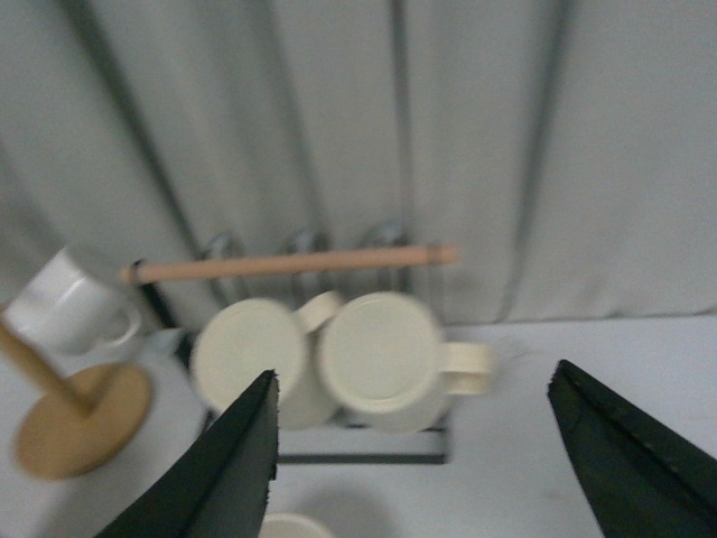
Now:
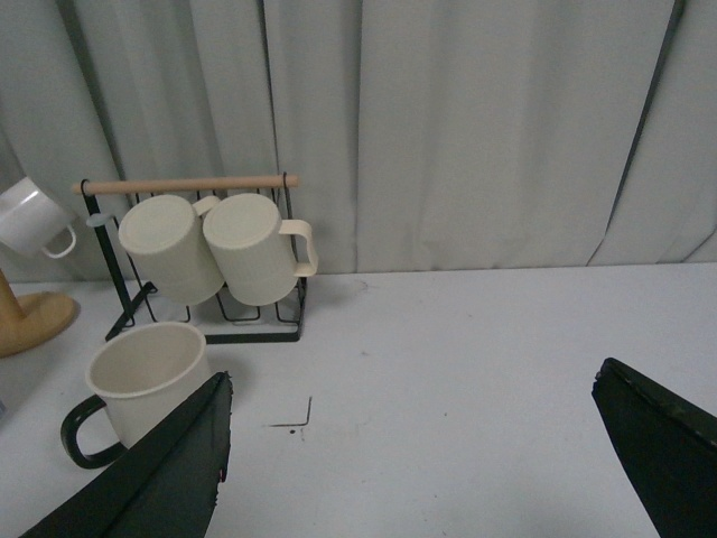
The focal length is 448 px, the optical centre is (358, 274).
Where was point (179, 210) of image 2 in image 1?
[279, 330]
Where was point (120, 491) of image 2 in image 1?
on the gripper
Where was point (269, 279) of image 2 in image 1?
[418, 419]
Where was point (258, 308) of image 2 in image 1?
hidden
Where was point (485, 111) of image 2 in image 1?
out of view
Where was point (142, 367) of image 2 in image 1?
out of view
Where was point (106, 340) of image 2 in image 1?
hidden
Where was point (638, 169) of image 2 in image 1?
out of view
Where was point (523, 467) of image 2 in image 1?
out of view
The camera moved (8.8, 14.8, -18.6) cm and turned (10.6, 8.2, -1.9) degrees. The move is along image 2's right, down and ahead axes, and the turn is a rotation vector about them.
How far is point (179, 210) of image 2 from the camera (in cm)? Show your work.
Same point in image 1: (279, 330)
Lens distortion: small
Corrected for the turn = (279, 330) rotated by (-10.6, -8.2, 1.9) degrees = (202, 417)
Parallax in y = 417 − 210 = 207 px
Pixels from centre = 417 − 274 = 143 px
Depth = (focal length × move down − pixels from centre × move ahead) ÷ parallax = (448 × 14.8 − 143 × (-18.6)) ÷ 207 = (6630.4 − (-2659.8)) ÷ 207 = 9290.2 ÷ 207 = 44.9 cm
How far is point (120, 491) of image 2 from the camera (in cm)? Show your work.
Same point in image 1: it moves with the camera, so can't triangulate
Depth by eye ≈ 6.6 cm
